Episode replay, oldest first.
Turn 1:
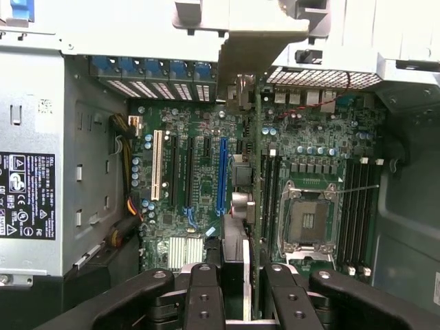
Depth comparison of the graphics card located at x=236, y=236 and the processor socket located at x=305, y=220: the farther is the processor socket.
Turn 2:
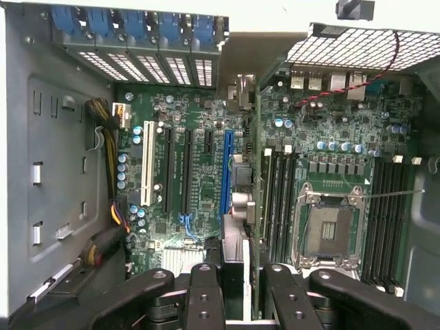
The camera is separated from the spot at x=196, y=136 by 28.5 centimetres.
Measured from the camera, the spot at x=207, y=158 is 28.7 centimetres away.
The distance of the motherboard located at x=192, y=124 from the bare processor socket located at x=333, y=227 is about 19.0 centimetres.
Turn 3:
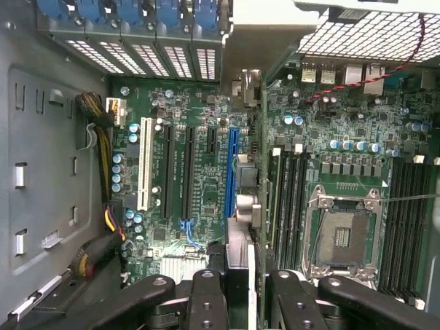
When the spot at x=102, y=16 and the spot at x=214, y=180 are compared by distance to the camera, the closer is the spot at x=102, y=16.
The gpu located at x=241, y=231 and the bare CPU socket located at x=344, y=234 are 18.9 centimetres apart.
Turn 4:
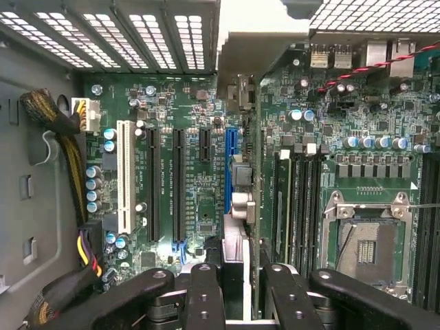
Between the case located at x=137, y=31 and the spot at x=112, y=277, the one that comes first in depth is the case located at x=137, y=31.
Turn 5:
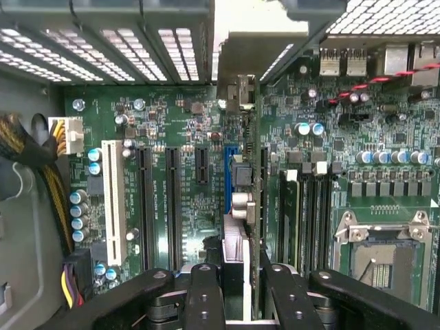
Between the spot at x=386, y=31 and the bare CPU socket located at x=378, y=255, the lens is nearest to the spot at x=386, y=31.
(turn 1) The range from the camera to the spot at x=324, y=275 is 10.2 centimetres.
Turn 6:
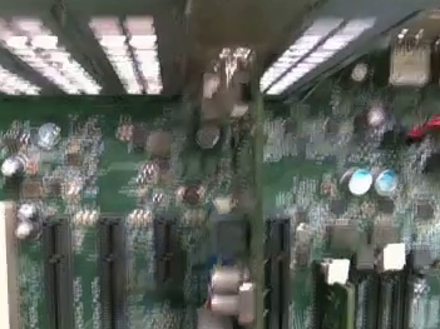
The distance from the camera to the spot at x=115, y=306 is 18.1 centimetres.
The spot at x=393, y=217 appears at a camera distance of 19.2 centimetres.
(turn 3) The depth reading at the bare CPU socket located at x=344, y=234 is 28.5 centimetres.
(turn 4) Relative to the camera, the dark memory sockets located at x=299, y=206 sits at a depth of 22.0 centimetres.
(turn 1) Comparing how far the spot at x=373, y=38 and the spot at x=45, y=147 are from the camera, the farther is the spot at x=373, y=38.
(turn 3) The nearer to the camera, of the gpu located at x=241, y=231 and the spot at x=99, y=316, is the spot at x=99, y=316.
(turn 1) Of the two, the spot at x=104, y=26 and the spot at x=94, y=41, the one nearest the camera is the spot at x=94, y=41.
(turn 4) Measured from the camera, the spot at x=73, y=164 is 19.8 centimetres away.
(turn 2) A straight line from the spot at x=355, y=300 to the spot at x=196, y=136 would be 22.2 centimetres long.
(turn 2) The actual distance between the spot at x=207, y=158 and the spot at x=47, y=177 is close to 15.0 centimetres.
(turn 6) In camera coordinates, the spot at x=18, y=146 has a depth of 17.9 centimetres.
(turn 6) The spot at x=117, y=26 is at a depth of 9.4 centimetres.
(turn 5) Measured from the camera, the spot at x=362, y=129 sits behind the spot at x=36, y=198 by 2.7 centimetres.
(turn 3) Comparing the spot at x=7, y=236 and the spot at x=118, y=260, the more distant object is the spot at x=118, y=260.
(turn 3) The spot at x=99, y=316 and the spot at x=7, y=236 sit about 10.4 centimetres from each other.
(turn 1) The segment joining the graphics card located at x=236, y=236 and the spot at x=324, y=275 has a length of 4.4 centimetres.
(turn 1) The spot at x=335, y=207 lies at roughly 35.3 centimetres from the camera.
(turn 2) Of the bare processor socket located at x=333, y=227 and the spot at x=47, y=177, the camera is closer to the spot at x=47, y=177.
